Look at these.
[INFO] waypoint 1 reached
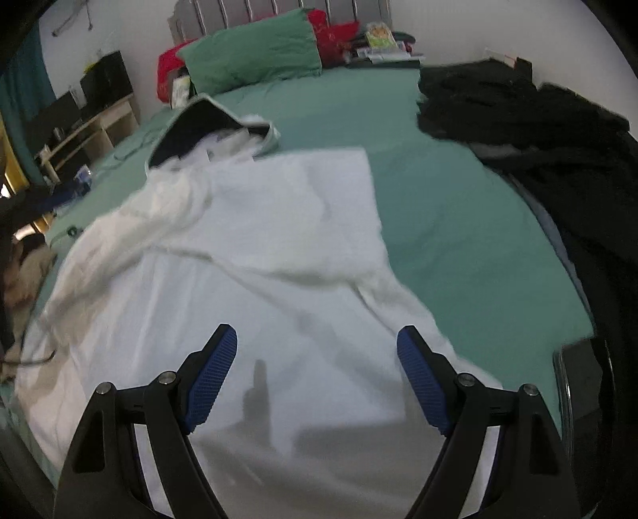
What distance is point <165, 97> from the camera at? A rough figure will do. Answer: Approx. 94 centimetres
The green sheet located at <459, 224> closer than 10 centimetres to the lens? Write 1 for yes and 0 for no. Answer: 0
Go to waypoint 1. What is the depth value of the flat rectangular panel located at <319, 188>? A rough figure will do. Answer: Approx. 23 centimetres
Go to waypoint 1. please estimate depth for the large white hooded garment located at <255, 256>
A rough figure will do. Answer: Approx. 19 centimetres
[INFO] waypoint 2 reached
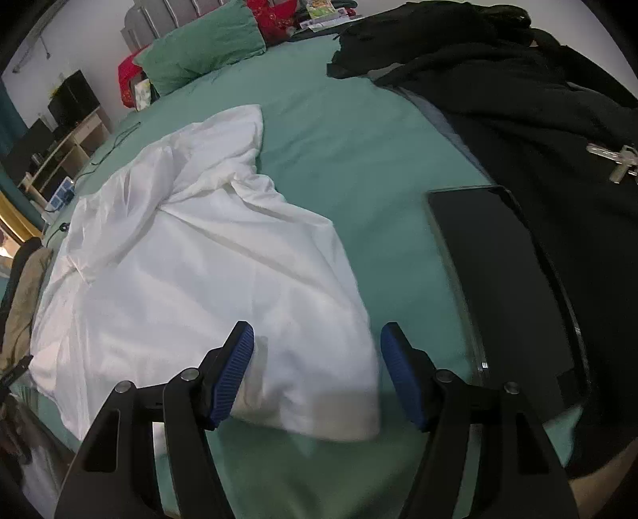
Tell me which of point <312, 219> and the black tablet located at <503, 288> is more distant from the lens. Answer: Point <312, 219>
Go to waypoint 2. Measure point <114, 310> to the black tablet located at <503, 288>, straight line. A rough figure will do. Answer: Approx. 29 centimetres
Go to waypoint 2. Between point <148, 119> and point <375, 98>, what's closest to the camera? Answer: Point <375, 98>
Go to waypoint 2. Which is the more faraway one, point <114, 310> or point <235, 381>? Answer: Point <114, 310>
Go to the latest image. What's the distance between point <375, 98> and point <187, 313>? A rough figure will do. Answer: Approx. 31 centimetres
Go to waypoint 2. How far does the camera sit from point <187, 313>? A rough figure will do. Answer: Approx. 15 centimetres
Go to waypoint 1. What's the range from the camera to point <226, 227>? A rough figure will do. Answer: Approx. 22 centimetres
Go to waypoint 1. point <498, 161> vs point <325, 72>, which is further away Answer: Point <325, 72>
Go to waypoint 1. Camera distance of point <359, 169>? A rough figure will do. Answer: Approx. 24 centimetres
